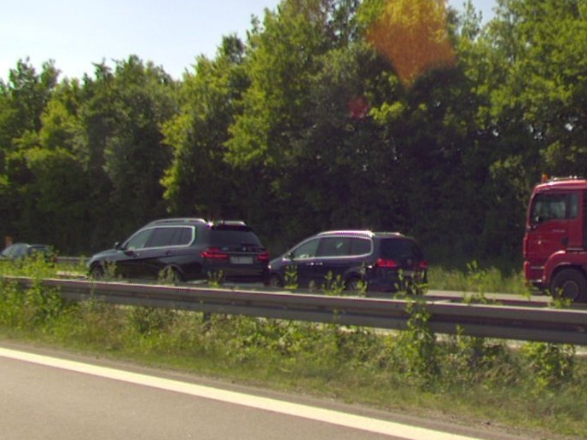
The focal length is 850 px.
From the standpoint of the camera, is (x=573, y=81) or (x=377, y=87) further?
(x=377, y=87)

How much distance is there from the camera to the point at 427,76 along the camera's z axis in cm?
3968

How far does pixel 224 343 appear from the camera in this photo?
1088 cm

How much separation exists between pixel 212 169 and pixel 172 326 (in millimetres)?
35814

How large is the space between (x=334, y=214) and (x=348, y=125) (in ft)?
14.1

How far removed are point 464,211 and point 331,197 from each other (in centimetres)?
865

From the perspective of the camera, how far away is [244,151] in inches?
1699

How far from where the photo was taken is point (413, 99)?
40.0 meters

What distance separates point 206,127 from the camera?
47793 millimetres

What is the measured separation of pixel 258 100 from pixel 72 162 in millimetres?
21716

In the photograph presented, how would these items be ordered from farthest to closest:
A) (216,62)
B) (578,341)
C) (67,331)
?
(216,62)
(67,331)
(578,341)

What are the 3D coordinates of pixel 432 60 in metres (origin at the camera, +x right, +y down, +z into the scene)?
(6.39, -7.12, 38.78)

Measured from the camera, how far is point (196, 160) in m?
47.8

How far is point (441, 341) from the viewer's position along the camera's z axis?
32.9 ft

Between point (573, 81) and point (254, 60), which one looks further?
point (254, 60)

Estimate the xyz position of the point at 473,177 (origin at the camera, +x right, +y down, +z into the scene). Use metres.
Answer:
(7.63, -1.76, 35.49)

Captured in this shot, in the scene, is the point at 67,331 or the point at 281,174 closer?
the point at 67,331

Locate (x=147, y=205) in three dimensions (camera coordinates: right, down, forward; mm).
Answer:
(-8604, -815, 52538)

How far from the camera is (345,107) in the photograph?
39.0 metres

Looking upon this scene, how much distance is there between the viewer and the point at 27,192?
63.1m

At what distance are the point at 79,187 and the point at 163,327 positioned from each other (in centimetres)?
4989

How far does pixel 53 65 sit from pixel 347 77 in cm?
3664

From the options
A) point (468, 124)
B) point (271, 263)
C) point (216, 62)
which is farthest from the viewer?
point (216, 62)
